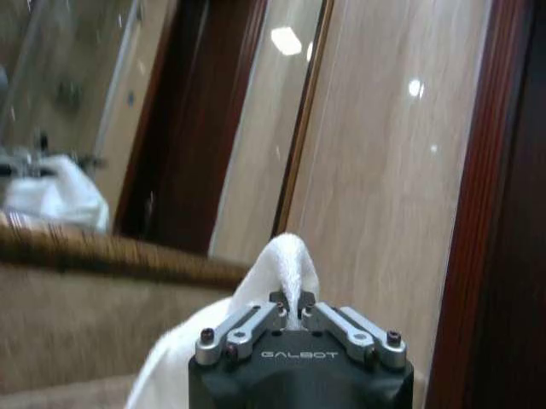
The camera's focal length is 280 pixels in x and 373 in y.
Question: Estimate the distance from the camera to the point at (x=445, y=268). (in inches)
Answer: 23.2 in

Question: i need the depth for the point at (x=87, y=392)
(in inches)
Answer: 15.8 in

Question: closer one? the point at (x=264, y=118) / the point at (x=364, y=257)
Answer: the point at (x=364, y=257)

